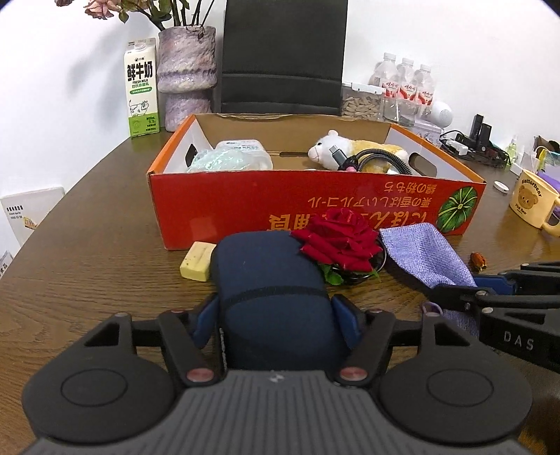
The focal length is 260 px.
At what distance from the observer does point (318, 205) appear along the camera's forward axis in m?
0.200

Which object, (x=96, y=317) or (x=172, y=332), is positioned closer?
(x=172, y=332)

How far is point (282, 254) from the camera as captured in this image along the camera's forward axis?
0.165 metres

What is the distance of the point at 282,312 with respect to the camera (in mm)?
125

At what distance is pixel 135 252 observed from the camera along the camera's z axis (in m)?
0.207

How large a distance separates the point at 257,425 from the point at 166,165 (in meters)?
0.202

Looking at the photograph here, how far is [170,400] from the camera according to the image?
47 mm

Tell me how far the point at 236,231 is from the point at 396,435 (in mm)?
183

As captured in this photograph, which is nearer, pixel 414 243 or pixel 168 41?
pixel 414 243

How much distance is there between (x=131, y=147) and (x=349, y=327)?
0.520 m

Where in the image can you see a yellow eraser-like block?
(198, 261)

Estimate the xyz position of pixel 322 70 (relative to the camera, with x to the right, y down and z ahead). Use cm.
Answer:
(9.3, -34.4, 46.6)

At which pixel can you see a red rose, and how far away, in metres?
(341,240), 0.160 metres

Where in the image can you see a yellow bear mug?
(534,205)

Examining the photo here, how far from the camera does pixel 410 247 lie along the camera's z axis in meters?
0.206

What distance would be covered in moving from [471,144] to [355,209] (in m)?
0.774

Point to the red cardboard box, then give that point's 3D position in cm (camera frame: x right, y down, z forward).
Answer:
(245,207), at (-2.4, -2.0, 19.2)

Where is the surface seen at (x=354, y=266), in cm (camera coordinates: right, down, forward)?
(4.8, 2.0, 15.9)

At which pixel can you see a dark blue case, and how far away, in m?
(270, 277), 0.144 m

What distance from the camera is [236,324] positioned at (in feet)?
0.394

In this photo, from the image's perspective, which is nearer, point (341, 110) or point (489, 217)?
point (489, 217)

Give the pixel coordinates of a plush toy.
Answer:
(354, 149)

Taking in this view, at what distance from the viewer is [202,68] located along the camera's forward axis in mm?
442
